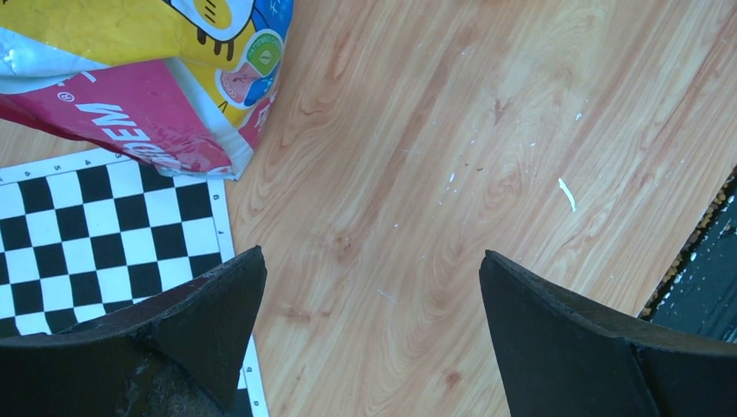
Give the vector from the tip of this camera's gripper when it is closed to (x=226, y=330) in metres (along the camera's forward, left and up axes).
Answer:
(-0.039, 0.043, -0.018)

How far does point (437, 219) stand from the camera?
14.26 inches

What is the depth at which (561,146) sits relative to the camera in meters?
0.343

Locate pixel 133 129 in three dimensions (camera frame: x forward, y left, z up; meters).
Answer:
(0.245, 0.159, 0.055)

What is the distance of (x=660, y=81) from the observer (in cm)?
32.8

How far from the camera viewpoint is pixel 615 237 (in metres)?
0.342

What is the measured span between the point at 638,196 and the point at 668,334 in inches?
12.54

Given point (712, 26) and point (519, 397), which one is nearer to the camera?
point (519, 397)

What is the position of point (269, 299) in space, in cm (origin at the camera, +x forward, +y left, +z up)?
(38.9, 10.9, -9.1)

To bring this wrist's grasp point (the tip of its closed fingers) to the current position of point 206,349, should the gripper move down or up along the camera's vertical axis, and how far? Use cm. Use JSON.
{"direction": "down", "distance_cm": 1.9}

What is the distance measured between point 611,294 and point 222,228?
38.5 centimetres

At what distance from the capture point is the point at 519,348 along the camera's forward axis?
0.111 meters

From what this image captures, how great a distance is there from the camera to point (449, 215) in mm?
360

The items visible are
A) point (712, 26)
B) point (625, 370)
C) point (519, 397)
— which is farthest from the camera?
point (712, 26)

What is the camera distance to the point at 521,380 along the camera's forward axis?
0.109 m

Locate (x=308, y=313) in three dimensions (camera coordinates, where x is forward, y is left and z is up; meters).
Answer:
(0.385, 0.068, -0.104)

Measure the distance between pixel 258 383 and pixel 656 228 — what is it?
1.371 feet

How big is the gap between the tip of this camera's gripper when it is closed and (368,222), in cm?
22.1

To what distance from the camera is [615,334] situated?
0.238ft

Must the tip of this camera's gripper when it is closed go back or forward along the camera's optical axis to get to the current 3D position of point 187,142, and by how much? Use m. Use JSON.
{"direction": "forward", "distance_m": 0.117}

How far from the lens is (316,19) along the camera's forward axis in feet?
1.194

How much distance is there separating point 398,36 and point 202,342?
33.5 cm

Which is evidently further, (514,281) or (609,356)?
(514,281)

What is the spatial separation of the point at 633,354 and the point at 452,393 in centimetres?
34.7

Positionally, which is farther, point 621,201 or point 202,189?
point 202,189

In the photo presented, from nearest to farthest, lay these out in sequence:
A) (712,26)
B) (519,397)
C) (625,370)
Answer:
(625,370) → (519,397) → (712,26)

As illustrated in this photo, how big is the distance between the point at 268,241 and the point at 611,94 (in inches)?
13.89
